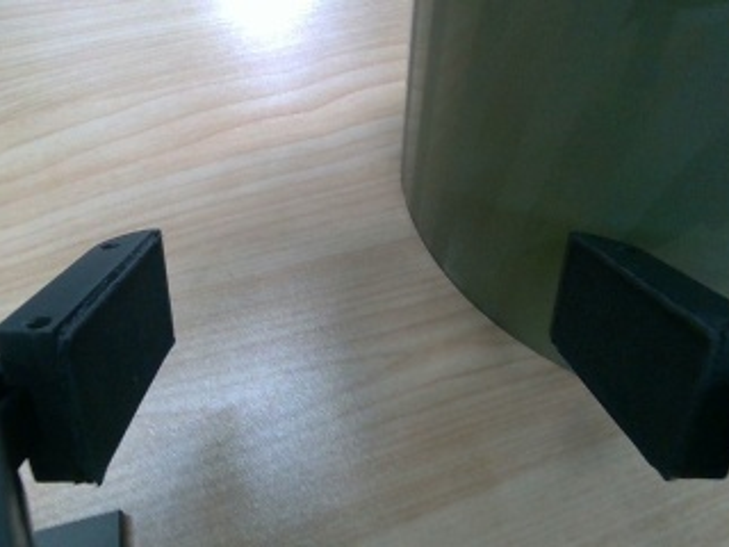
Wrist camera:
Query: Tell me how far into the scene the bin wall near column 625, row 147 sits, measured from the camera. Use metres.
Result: 0.093 metres.
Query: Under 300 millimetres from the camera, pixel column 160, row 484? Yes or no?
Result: Yes.
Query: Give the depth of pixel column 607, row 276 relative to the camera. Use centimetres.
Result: 8.9 centimetres.
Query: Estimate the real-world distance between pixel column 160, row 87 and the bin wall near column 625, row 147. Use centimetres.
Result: 17.5 centimetres.
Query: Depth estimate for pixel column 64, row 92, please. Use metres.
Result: 0.192 metres.
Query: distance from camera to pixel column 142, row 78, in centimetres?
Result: 19.9 centimetres.
